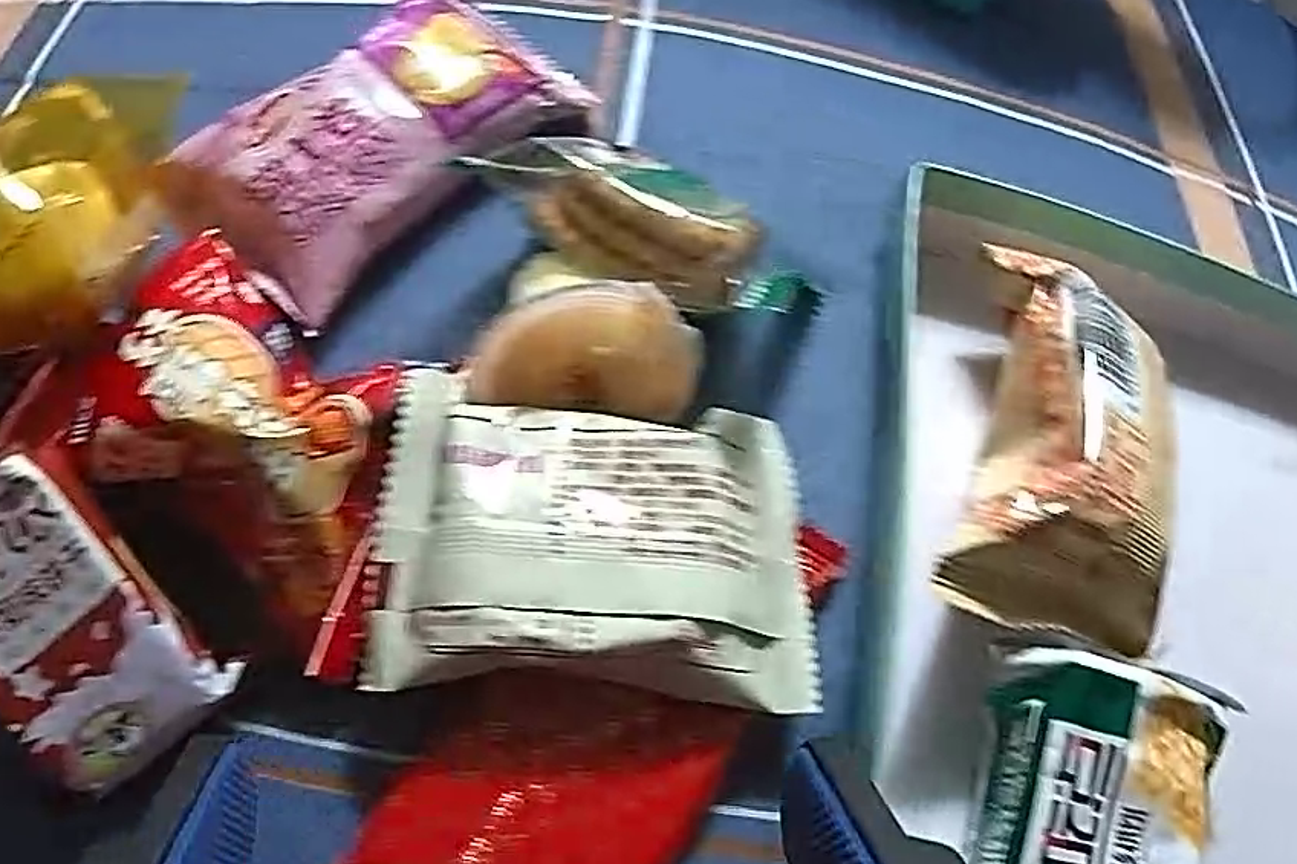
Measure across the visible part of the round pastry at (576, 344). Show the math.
Physical size ≈ 4.6 cm
Edges: (480, 334), (699, 357)
Size in pixels = sqrt((699 - 480)^2 + (357 - 334)^2) = 220 px
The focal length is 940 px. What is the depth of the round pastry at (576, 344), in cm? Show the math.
Distance from the camera = focal length * physical size / size in pixels = 940 * 4.6 / 220 = 19.7 cm
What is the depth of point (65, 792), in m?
0.165
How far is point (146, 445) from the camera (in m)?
0.171
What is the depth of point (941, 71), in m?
0.263
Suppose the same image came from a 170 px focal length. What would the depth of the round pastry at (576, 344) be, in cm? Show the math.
Distance from the camera = focal length * physical size / size in pixels = 170 * 4.6 / 220 = 3.6 cm
